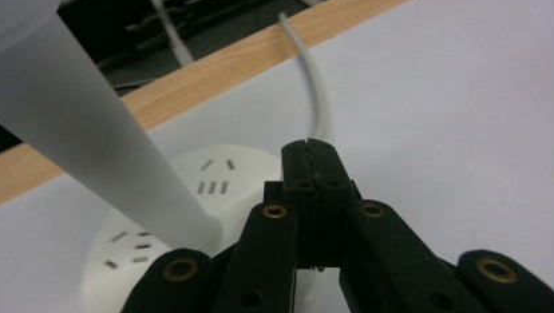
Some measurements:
Where in the image can you see the frosted stem?
(87, 135)

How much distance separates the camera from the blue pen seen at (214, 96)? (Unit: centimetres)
Blue pen not found

Estimate how far from the lens the spot at pixel (55, 149) is. (Unit: centimetres)
6.7

